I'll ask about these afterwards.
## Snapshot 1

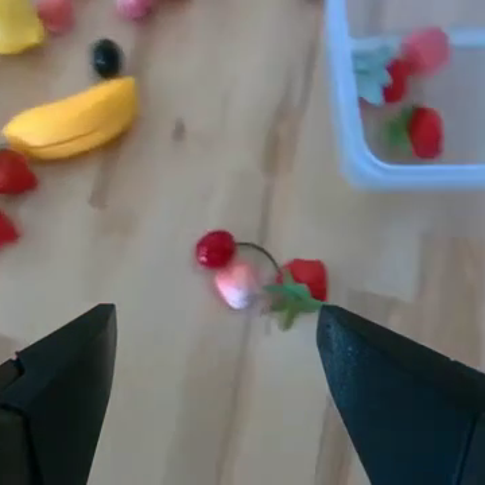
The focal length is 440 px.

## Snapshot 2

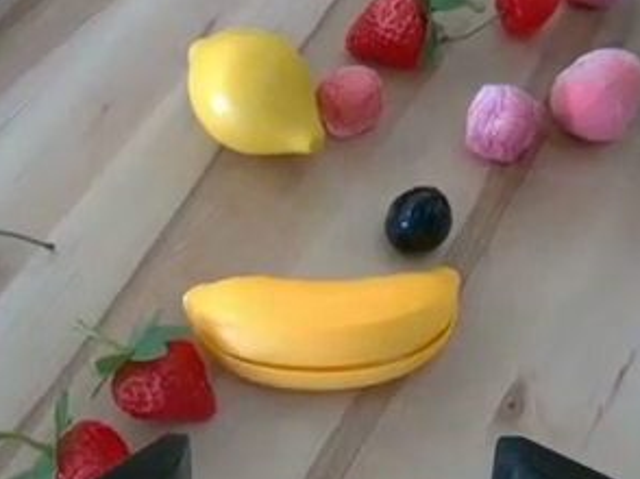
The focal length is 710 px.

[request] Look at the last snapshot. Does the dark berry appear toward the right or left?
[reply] right
